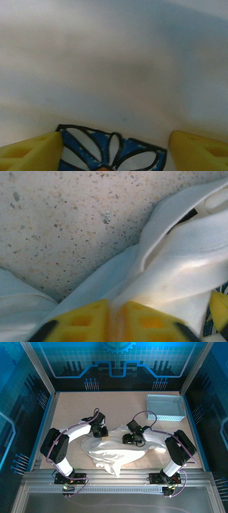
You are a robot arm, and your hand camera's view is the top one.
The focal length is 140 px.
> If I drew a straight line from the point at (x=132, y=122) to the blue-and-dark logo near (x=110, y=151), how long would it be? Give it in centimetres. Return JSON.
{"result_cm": 2.6}
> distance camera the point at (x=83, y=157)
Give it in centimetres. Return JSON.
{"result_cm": 9.7}
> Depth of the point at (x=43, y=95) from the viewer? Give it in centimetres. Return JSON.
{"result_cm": 10.1}
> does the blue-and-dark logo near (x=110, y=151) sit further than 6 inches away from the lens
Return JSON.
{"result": false}
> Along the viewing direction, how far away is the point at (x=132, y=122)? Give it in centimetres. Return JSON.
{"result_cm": 9.6}
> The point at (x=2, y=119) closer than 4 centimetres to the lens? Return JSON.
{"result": false}
